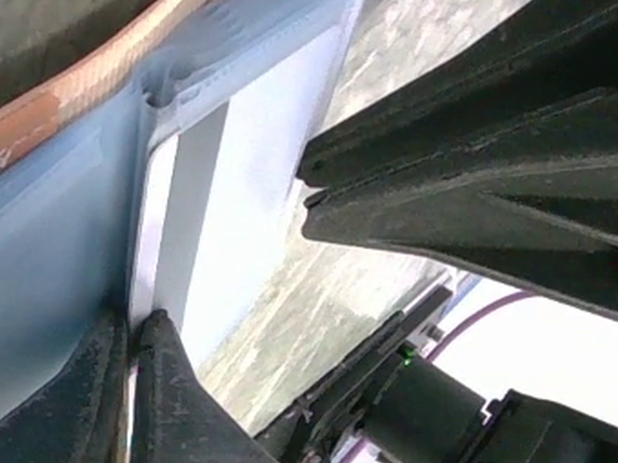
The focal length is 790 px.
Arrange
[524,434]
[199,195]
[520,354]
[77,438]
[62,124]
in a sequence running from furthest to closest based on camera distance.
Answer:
[520,354]
[524,434]
[199,195]
[62,124]
[77,438]

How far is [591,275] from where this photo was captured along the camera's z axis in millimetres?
188

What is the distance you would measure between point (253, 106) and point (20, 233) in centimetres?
4.9

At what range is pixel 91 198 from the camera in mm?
115

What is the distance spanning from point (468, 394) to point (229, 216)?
36.6 centimetres

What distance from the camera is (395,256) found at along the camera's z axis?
404 mm

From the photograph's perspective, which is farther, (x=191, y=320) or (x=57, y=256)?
(x=191, y=320)

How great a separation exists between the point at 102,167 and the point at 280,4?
4.5cm

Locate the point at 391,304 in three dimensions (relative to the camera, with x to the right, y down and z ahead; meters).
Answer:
(0.045, 0.041, 0.463)

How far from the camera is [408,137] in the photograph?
0.559 feet

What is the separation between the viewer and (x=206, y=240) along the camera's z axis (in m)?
0.149

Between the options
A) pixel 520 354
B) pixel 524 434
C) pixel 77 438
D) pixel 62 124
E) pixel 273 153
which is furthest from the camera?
pixel 520 354

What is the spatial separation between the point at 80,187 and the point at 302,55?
51mm

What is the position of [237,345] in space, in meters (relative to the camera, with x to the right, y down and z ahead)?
(-0.026, 0.039, 0.271)

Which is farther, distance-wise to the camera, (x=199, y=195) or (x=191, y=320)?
(x=191, y=320)

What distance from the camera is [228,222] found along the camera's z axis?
6.03 inches

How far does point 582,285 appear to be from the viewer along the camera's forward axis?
0.187 meters

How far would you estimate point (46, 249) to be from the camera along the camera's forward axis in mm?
111

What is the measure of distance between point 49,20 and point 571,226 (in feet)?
0.359

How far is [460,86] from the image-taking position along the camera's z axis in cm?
16.3

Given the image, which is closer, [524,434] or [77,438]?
[77,438]

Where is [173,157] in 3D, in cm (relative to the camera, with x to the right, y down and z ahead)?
(-2.1, -1.2, 12.2)

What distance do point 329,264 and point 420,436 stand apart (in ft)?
0.656
